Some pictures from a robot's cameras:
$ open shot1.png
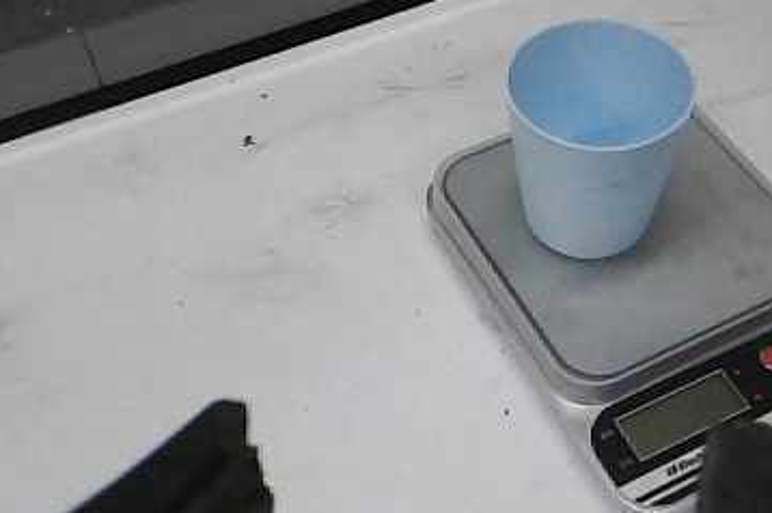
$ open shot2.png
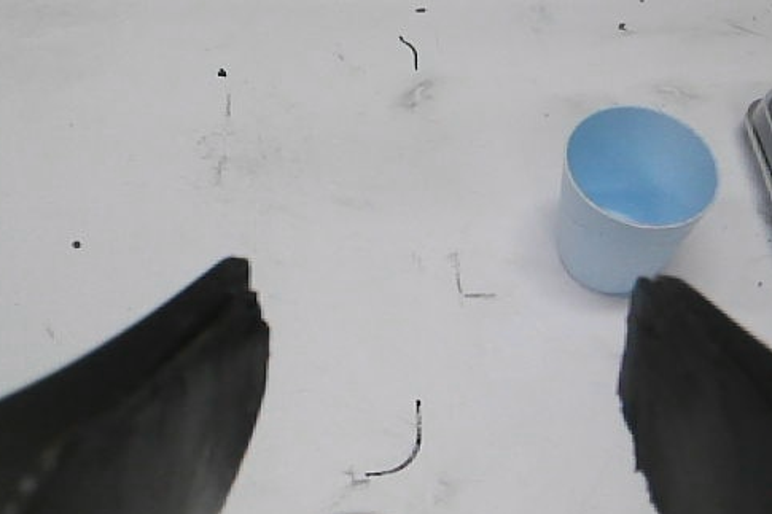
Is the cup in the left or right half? right
